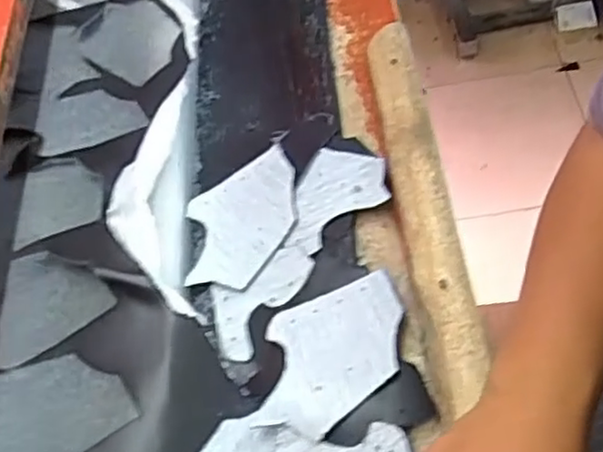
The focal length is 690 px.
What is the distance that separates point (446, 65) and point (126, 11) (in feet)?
4.744

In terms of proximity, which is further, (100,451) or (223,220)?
(223,220)

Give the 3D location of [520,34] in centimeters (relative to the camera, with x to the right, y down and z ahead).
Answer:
(63.4, -55.1, 199.7)

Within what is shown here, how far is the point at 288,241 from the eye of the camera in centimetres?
58.0

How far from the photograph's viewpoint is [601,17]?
191.9 centimetres

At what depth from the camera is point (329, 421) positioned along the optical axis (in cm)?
47.4

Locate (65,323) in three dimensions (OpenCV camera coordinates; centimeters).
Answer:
(-18.4, 7.7, 55.3)

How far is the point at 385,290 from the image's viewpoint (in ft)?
1.676

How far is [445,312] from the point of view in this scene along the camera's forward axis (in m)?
0.478

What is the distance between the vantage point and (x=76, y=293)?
564 millimetres

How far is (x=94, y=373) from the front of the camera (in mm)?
521

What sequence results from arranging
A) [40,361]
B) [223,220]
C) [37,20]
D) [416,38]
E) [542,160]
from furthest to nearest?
[416,38] → [542,160] → [37,20] → [223,220] → [40,361]

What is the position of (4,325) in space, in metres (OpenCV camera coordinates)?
(-0.232, 0.079, 0.556)

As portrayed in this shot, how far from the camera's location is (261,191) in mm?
612

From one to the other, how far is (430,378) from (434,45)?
1.794m

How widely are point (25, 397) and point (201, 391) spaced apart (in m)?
0.133

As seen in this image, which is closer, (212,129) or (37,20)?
(212,129)

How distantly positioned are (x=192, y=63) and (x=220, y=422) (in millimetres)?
375

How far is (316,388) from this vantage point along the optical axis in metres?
0.493

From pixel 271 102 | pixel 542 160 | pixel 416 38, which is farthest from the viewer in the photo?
pixel 416 38

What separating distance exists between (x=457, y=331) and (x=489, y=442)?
0.416ft

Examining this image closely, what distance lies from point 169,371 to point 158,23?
0.399 m

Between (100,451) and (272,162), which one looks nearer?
(100,451)
